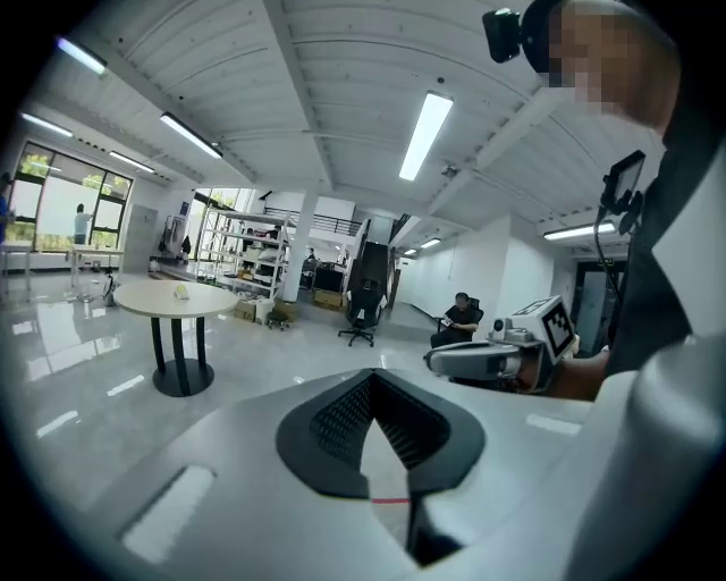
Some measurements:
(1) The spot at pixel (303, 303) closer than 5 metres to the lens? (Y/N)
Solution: Y.
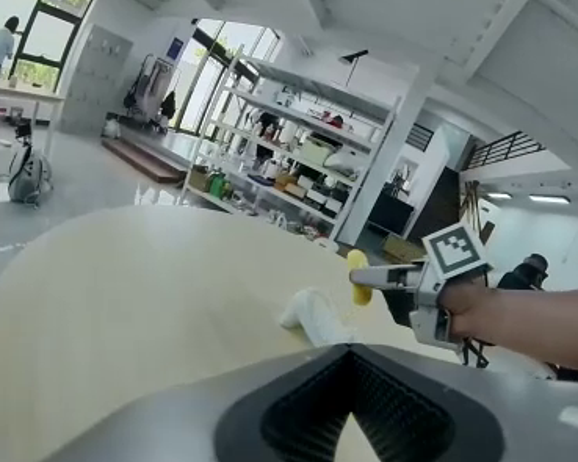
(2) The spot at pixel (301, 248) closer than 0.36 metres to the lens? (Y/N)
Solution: N.
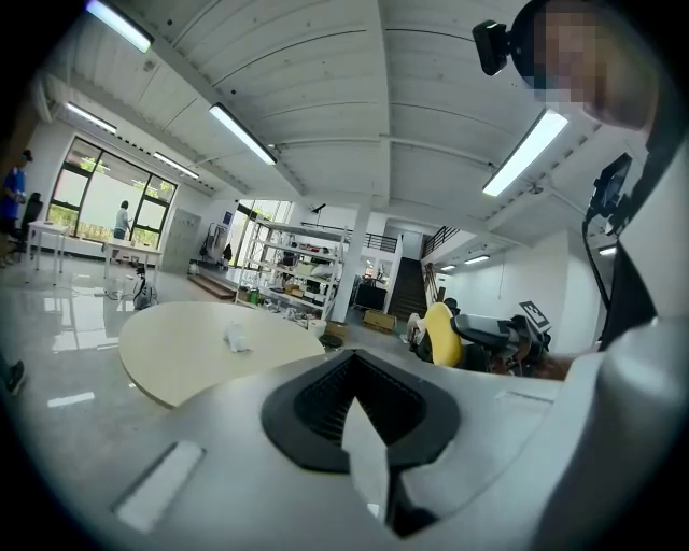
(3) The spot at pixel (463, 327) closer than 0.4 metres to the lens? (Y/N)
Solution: Y.
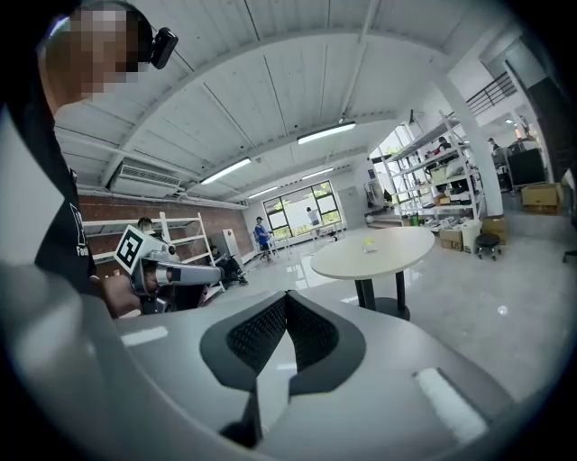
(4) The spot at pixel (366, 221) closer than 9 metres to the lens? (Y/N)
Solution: Y.
